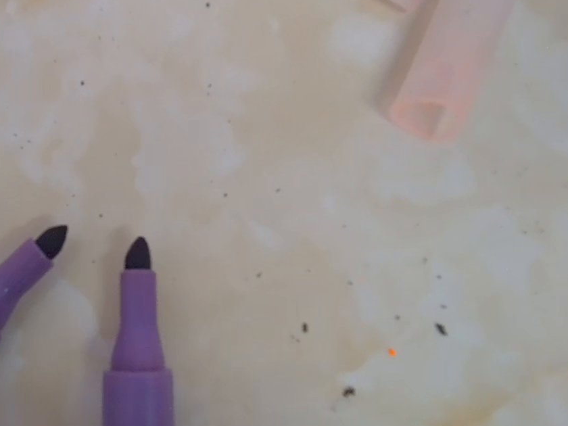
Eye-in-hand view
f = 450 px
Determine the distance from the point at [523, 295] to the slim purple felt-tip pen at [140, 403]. 3.5 in
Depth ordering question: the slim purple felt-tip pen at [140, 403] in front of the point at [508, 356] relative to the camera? Yes
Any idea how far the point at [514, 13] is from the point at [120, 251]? 4.4 in
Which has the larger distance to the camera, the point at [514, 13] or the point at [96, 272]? The point at [514, 13]
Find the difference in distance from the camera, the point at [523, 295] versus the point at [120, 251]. 0.8 in
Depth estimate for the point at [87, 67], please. 4.3 in
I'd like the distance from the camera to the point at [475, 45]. 5.2 in
